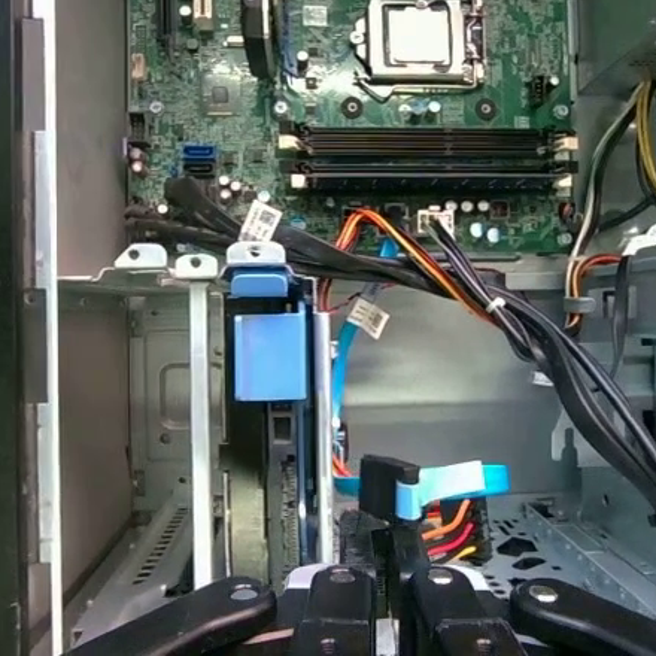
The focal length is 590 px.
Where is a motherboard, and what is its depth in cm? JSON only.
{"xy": [319, 78], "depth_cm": 32.3}
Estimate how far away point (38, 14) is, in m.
0.165
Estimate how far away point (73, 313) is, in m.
0.242
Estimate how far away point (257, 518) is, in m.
0.183
